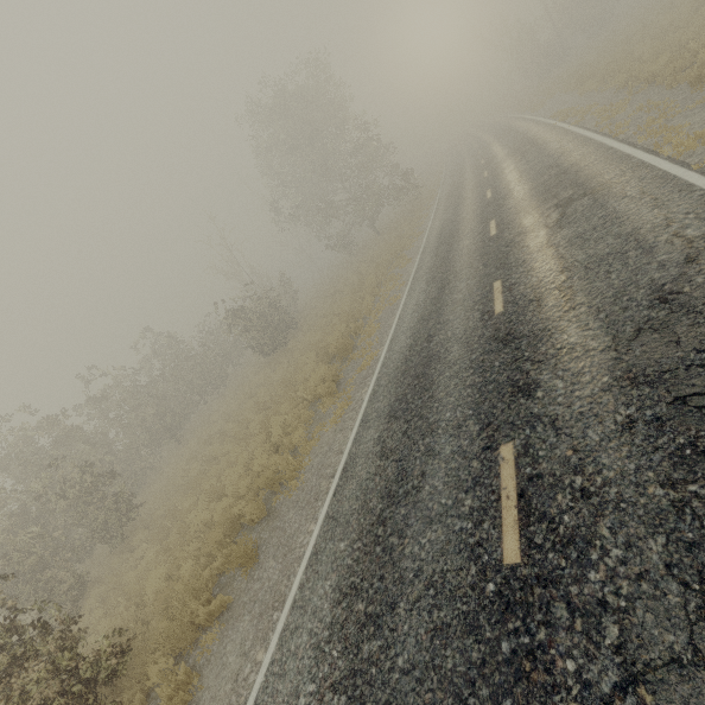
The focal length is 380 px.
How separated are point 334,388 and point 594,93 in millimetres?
18885

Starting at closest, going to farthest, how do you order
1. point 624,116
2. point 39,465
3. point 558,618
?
point 558,618 < point 624,116 < point 39,465

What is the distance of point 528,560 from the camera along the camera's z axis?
138 inches

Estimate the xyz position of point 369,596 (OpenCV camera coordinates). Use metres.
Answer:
(0.21, 2.91, 4.55)

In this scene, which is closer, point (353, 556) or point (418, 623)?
point (418, 623)

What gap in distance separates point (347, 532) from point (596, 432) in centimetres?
374

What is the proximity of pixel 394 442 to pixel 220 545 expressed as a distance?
4922 millimetres

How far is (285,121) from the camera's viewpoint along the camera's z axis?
27266 millimetres

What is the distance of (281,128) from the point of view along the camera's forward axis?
1047 inches

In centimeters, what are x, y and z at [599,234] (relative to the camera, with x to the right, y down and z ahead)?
(467, -223, 708)

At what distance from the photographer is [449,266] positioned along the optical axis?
40.1ft

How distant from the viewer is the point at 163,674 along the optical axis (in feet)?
20.7

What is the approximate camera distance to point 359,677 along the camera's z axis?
388 cm

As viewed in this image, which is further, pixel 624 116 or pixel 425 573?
pixel 624 116

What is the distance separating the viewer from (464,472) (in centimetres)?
491

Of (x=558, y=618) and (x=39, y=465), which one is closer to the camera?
(x=558, y=618)

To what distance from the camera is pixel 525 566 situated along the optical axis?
3489mm

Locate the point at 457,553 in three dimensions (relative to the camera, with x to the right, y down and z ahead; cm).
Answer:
(114, 217, 410)

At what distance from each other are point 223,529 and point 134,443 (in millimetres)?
16431

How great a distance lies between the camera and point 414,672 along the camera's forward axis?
350 cm

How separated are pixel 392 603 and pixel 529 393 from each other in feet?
10.2

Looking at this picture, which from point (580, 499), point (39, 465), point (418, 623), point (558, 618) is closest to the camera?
point (558, 618)
